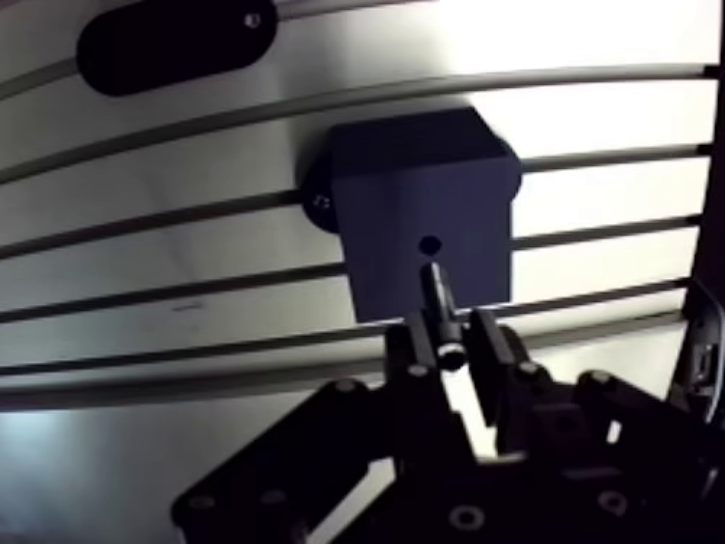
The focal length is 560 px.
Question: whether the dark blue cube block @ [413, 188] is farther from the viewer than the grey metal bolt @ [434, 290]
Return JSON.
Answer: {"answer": true}

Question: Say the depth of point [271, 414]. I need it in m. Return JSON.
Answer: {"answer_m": 0.379}

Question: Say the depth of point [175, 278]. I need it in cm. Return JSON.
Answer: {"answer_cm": 32.6}

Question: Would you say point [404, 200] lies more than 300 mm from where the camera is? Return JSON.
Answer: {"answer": false}

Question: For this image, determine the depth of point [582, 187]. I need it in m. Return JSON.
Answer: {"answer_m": 0.303}

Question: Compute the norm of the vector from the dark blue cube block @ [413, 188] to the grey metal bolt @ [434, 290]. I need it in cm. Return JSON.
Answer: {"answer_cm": 5.1}

